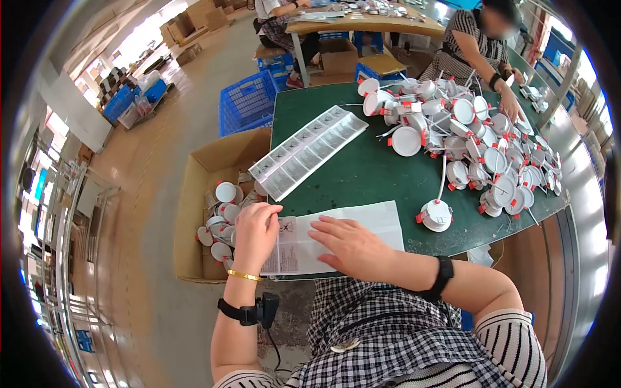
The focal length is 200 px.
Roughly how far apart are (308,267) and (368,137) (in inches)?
13.70

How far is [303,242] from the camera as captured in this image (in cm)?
38.9

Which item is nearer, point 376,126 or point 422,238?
point 422,238

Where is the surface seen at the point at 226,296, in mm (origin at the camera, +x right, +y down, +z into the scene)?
(-150, 170, 274)

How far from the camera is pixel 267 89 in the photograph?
1.54 meters

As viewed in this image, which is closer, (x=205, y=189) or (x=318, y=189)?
(x=318, y=189)

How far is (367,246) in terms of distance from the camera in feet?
0.93

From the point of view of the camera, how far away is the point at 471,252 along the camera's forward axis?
813 mm

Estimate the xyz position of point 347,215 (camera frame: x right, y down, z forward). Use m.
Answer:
(0.060, 0.043, 0.398)

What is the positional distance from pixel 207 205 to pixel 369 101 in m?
0.67

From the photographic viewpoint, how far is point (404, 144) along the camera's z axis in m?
0.43

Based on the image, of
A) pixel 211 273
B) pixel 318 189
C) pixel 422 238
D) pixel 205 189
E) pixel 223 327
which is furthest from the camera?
pixel 205 189

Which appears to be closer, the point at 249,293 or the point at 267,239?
the point at 249,293

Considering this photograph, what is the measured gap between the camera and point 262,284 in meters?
1.07

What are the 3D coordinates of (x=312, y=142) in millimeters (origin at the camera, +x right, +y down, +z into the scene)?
(-12, -134, 496)

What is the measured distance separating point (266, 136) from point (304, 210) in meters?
0.35

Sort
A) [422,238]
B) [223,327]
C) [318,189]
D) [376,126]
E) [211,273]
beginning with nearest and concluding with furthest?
[223,327]
[422,238]
[318,189]
[376,126]
[211,273]

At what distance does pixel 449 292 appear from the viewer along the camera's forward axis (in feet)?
0.71

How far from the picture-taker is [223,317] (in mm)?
251

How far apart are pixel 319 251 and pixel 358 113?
1.277 feet

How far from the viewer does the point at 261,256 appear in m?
0.31

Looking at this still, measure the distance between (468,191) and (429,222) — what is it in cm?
15.9

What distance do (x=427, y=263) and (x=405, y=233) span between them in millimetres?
135
